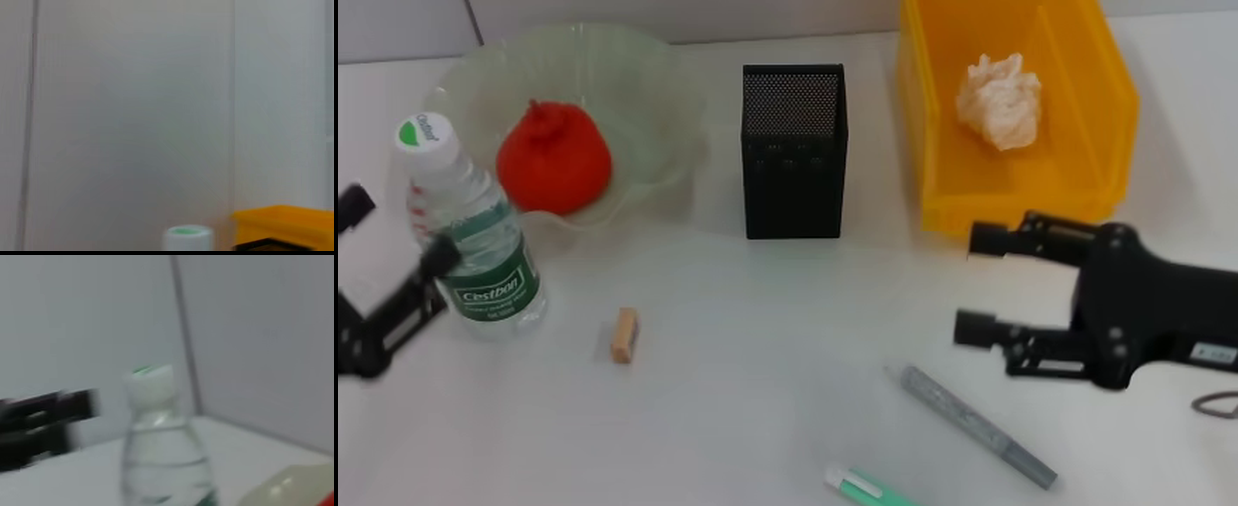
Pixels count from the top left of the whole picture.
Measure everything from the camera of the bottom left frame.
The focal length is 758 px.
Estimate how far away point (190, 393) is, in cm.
99.2
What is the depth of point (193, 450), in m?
0.473
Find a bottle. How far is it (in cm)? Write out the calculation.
Pixel: (168, 491)
Edge pixels: (121, 481), (210, 469)
Size in the image = sqrt((210 - 121)^2 + (481 - 469)^2) = 90 px
Real size: about 5.6 cm
Depth = focal length * real size / size in the image = 758 * 5.6 / 90 = 47.2 cm
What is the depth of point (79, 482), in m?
0.824
